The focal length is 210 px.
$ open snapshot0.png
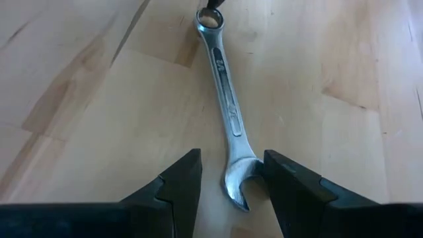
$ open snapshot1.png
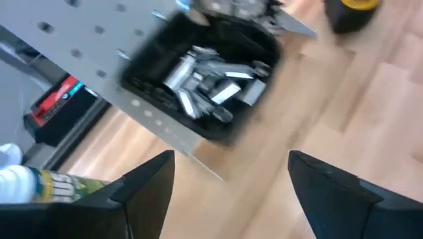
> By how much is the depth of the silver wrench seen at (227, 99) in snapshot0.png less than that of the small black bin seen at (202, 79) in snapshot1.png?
9.0 cm
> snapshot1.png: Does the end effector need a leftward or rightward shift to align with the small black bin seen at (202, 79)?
Left
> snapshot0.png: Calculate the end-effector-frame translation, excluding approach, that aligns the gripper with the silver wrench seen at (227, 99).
Left by 0.3 cm and up by 2.9 cm
